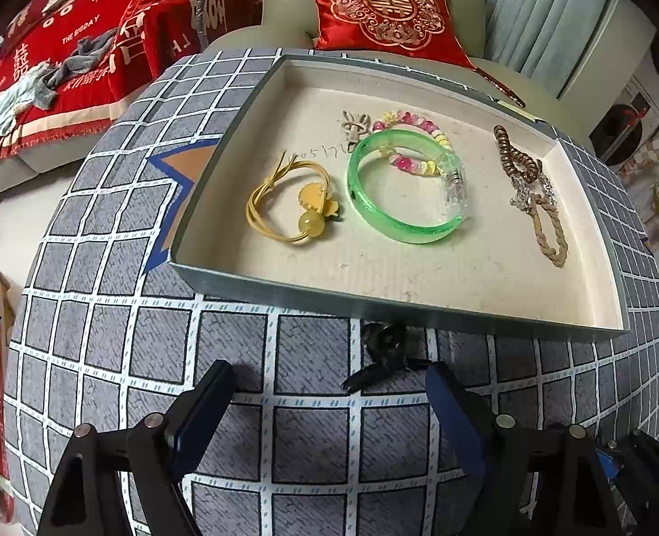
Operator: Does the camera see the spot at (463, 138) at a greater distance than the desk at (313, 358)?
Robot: yes
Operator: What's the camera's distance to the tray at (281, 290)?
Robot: 10.6 centimetres
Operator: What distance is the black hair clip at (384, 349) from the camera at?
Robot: 11.9 centimetres
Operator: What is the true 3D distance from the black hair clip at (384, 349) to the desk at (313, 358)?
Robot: 3.3 centimetres
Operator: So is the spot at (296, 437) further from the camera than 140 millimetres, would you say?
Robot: no
